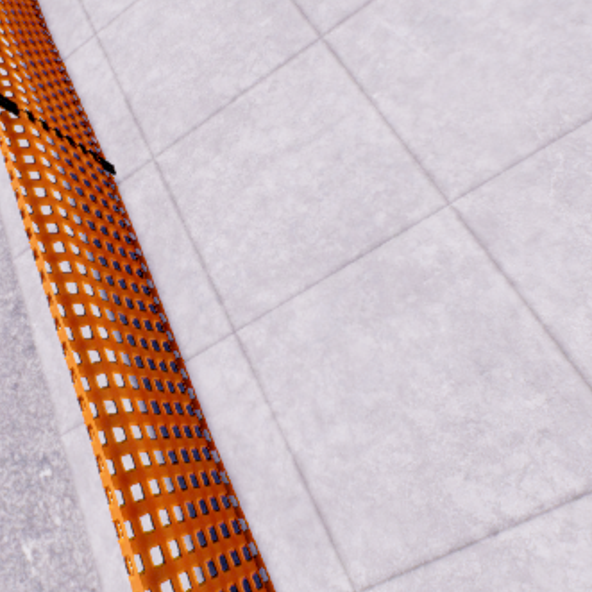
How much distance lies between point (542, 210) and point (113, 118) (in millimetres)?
2592

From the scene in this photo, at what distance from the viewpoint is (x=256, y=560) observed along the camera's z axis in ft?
9.28

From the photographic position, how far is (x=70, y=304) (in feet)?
7.63

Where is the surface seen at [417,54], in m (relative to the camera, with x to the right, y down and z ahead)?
(0.63, -1.29, 3.05)

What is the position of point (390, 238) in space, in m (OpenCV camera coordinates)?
(0.44, -0.30, 2.93)

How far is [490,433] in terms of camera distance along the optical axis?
268 cm

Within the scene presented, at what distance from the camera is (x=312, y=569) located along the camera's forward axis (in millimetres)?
2806

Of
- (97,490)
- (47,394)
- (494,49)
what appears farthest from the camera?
(47,394)

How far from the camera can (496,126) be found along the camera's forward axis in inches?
113

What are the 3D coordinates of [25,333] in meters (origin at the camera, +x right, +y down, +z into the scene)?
(-1.84, 0.26, 3.72)

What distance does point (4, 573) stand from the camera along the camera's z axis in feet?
11.3

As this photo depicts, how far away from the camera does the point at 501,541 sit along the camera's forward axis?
2.62m

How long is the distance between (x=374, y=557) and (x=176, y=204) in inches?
79.8

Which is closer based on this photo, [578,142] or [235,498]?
[578,142]

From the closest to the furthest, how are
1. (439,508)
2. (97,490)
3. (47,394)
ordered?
(439,508), (97,490), (47,394)

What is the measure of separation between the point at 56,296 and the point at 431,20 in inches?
94.4

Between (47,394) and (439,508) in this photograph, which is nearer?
(439,508)

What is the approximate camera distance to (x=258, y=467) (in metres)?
2.95

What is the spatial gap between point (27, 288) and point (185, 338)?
4.14ft

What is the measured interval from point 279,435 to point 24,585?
1.87m

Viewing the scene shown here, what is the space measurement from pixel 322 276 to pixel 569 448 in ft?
3.97

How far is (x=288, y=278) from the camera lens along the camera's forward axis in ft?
10.0

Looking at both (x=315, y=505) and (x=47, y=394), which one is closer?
(x=315, y=505)
